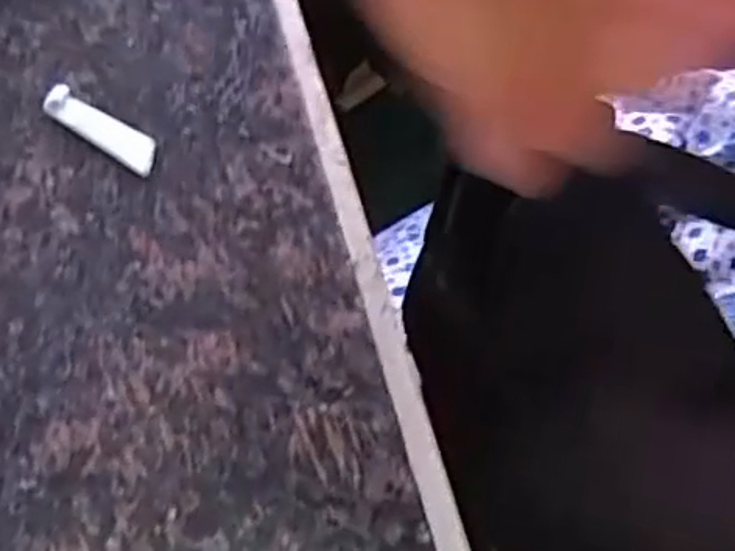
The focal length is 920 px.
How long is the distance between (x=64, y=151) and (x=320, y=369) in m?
0.101

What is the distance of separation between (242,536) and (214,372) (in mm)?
45

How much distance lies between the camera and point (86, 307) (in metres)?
0.262

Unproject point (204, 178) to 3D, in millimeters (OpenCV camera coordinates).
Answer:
(-49, -29, 275)

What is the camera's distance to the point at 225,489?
0.822 ft

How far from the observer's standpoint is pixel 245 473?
25.2 cm

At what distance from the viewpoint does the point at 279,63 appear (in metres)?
0.285

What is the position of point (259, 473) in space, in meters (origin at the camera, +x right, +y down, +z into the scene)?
(-0.030, 0.055, 0.252)

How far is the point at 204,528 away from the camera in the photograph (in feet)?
0.813

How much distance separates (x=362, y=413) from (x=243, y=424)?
0.033 metres

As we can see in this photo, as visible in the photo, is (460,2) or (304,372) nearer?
(460,2)

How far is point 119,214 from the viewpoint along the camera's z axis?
0.270 meters

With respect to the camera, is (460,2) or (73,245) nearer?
(460,2)

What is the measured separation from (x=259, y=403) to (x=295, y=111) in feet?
0.295

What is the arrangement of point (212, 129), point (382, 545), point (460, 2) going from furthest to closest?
point (212, 129) > point (382, 545) > point (460, 2)

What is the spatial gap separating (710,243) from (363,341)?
179 mm

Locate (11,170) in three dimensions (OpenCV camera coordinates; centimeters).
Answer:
(-10.6, -3.1, 27.2)

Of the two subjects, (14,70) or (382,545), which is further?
(14,70)

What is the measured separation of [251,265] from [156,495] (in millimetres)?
69

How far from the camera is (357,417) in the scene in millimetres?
257

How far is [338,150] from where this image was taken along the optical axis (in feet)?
0.993

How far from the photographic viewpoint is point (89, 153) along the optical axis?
0.901 ft

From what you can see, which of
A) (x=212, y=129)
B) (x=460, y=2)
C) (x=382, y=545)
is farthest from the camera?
(x=212, y=129)
